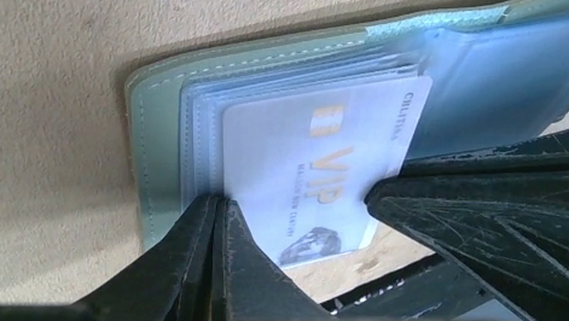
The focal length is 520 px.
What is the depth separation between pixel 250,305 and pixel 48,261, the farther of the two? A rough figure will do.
3 in.
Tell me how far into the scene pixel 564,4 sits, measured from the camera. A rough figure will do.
6 in.
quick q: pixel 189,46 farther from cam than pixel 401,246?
No.
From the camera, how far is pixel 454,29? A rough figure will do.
6 in.
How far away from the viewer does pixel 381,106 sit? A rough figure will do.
6 in.
